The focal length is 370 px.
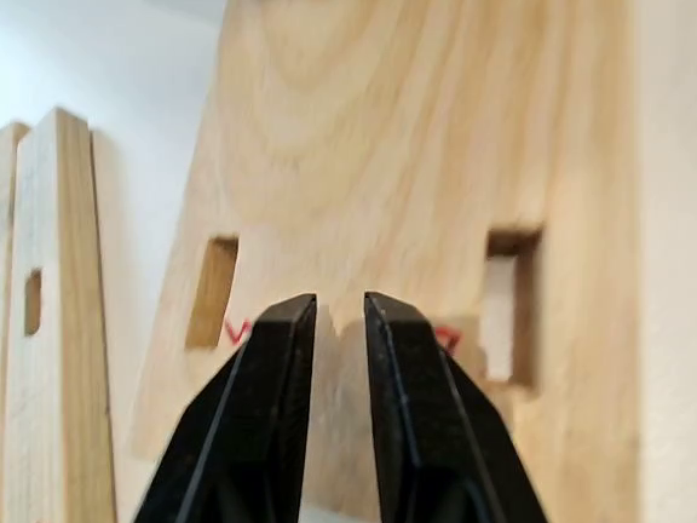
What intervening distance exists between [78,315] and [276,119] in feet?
0.410

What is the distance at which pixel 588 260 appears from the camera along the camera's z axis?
9.3 centimetres

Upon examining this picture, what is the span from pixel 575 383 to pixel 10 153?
296 millimetres

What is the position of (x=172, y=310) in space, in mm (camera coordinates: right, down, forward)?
(-65, 18, 133)

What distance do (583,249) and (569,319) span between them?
18 mm

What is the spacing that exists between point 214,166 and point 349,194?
0.061 metres

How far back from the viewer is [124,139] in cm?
21.8

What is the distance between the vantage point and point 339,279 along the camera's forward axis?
0.113 meters

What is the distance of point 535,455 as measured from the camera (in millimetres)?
84

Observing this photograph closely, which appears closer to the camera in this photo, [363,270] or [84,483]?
[363,270]

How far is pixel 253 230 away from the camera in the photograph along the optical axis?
0.425 ft

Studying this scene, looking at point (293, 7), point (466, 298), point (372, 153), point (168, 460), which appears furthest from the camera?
point (293, 7)

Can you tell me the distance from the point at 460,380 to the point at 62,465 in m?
0.154

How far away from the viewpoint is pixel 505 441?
57mm

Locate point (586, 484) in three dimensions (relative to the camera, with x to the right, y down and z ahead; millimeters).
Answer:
(54, 50, 82)

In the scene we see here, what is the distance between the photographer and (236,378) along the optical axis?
0.064 metres

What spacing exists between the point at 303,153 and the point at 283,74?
3.8cm

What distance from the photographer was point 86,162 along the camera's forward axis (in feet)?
0.688

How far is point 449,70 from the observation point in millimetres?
119

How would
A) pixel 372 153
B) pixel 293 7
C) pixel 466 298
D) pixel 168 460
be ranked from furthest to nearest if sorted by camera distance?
1. pixel 293 7
2. pixel 372 153
3. pixel 466 298
4. pixel 168 460

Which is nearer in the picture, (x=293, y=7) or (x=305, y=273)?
(x=305, y=273)

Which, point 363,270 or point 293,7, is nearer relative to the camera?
point 363,270

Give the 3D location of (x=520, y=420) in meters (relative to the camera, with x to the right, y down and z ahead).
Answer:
(0.041, 0.038, 0.087)
